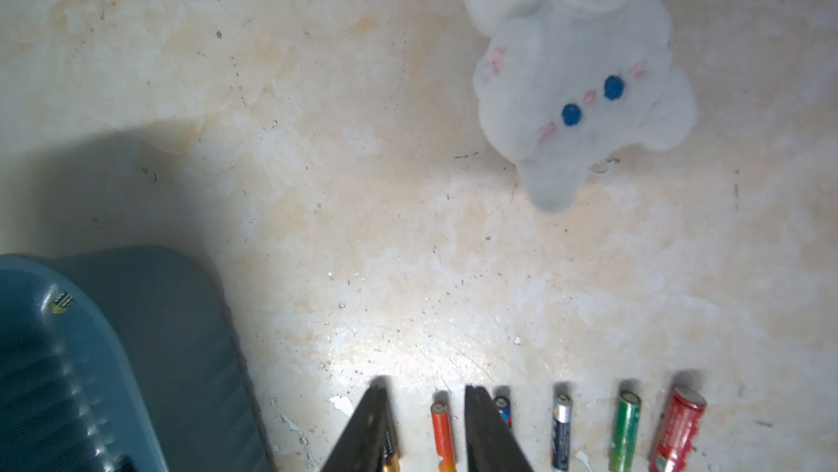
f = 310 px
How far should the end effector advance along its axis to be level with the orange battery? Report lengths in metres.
0.048 m
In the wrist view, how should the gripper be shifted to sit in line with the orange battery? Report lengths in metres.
right: 0.013 m, then down: 0.091 m
